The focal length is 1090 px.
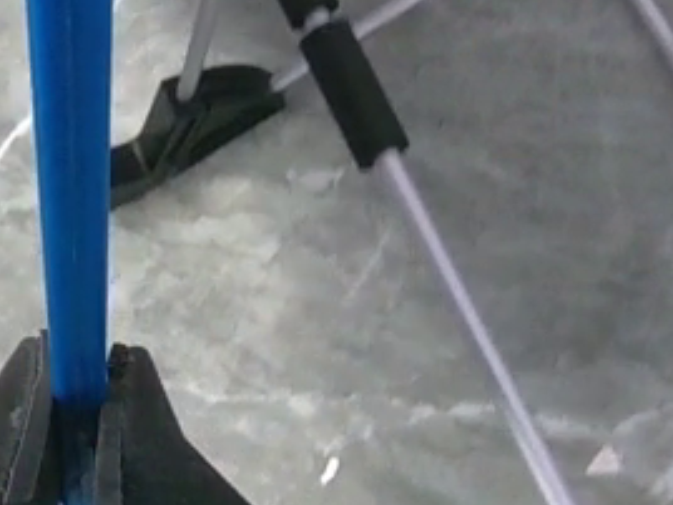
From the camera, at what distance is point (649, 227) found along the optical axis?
295 mm

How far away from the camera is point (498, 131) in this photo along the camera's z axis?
0.309m

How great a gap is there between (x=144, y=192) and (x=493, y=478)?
134 mm

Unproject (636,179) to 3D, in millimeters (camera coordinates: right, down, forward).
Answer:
(74, -19, 296)

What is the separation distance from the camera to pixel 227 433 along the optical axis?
0.331 meters

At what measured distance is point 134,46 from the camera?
0.349 metres

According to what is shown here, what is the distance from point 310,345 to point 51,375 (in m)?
0.207

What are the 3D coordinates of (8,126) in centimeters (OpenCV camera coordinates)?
(-11.4, -4.4, 36.5)

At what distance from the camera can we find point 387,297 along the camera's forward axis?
1.040ft

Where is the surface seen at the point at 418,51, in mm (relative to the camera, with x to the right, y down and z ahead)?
(21, -57, 318)

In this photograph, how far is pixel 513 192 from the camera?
1.006ft

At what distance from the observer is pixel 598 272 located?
29.8 centimetres

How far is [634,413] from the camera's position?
294 millimetres

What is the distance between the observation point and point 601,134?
300 mm
